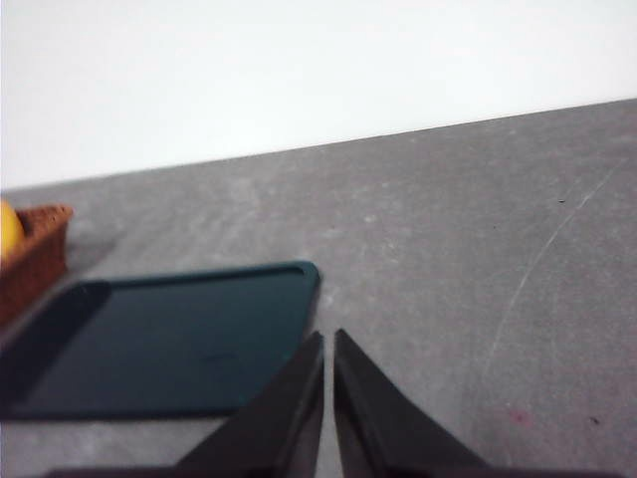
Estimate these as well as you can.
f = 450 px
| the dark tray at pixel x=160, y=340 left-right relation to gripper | left |
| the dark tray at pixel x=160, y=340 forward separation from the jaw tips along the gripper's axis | 19.9 cm |
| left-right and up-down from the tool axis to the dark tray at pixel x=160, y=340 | left: 13.2 cm, down: 13.3 cm |
